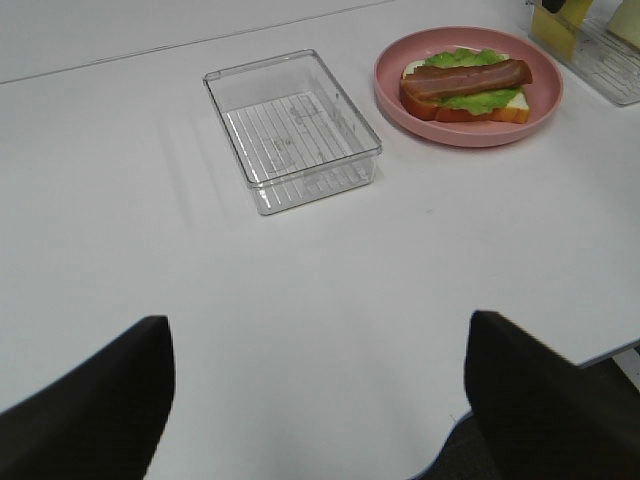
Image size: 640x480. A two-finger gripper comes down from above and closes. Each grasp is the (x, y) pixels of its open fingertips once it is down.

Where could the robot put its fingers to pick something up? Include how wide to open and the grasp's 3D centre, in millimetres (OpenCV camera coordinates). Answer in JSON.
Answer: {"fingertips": [[335, 143], [390, 146]], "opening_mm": 57, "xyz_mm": [46, -76, 512]}

